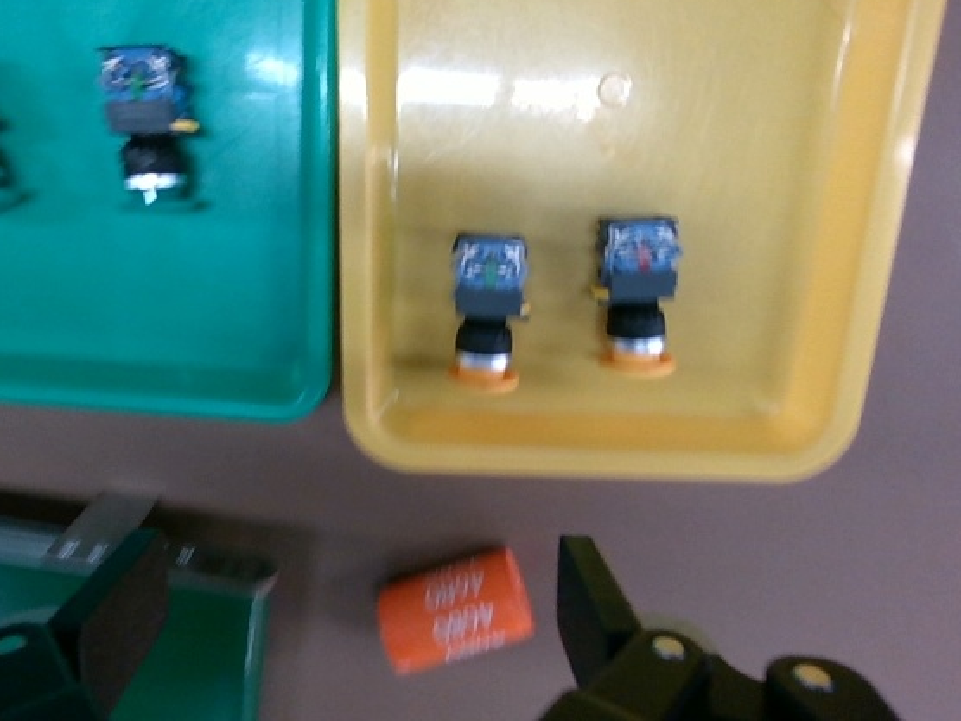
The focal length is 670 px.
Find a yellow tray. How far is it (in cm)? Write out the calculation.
Pixel: (567, 59)
Edge pixels: (341, 185), (904, 185)
Apparent size = 904 - 341 = 563 px
Physical size ≈ 26.6 cm
Distance from the camera = focal length × physical size / apparent size = 670 × 26.6 / 563 = 31.7 cm
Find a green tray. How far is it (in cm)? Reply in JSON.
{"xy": [80, 298], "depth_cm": 36.9}
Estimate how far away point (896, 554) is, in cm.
38.7
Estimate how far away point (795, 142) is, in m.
0.33
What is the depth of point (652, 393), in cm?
36.9
